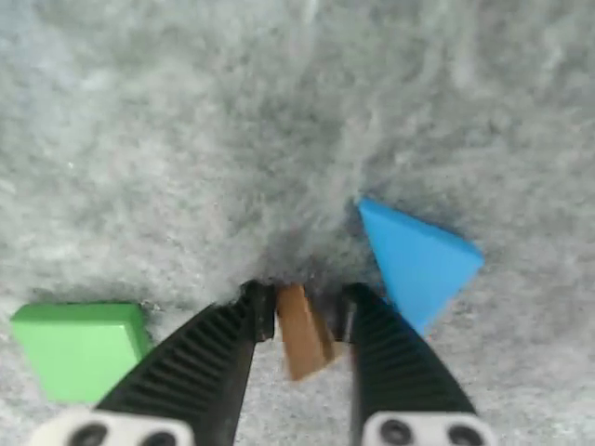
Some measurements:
range to the green wooden square at (78, 349) (millimeters)	126
camera proximity the surface at (474, 268) vs the surface at (463, 381)	surface at (474, 268)
estimated 3D distance, the surface at (112, 295) to the green wooden square at (78, 349) (millimeters)	19
the blue wooden triangle at (418, 257) camera depth (millimeters)	103
d(the blue wooden triangle at (418, 257), the surface at (443, 54)) (millimeters)	46
the surface at (22, 47) distance from viewpoint (millimeters)	87
farther target (the surface at (232, 360), the surface at (112, 295))	surface at (112, 295)
